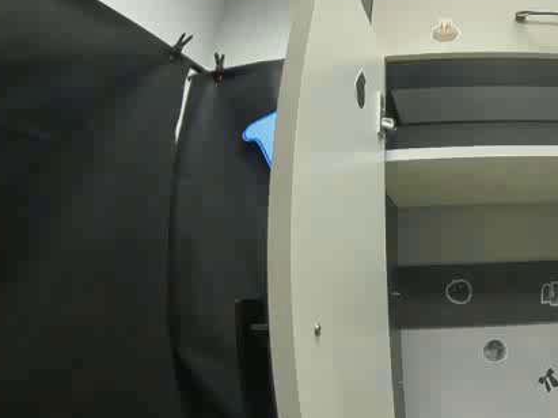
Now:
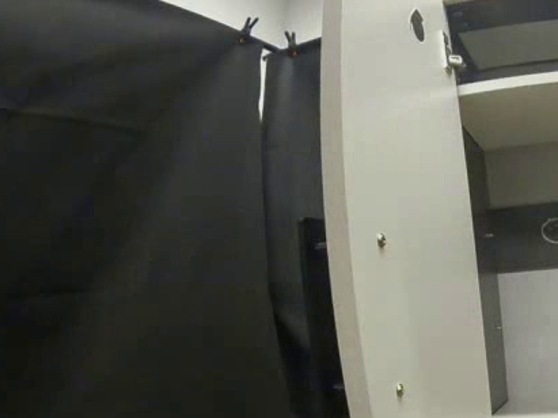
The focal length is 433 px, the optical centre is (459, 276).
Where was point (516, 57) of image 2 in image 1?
[440, 116]
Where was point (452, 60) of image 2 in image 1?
[385, 124]
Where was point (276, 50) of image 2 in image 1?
[202, 72]
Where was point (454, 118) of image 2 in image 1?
[380, 182]
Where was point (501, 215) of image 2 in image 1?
[408, 273]
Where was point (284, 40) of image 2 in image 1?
[212, 61]
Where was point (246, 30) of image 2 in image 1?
[178, 47]
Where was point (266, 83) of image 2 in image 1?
[187, 106]
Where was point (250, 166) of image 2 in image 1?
[160, 192]
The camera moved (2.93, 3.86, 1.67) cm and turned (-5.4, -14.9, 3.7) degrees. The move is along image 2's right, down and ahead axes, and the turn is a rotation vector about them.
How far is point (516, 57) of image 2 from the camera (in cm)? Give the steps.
In image 1: (440, 116)
Lens distortion: too large to triangulate
Estimated depth ≈ 66.2 cm
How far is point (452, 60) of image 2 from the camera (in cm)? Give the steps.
In image 1: (385, 124)
Lens distortion: too large to triangulate
Estimated depth ≈ 44.8 cm
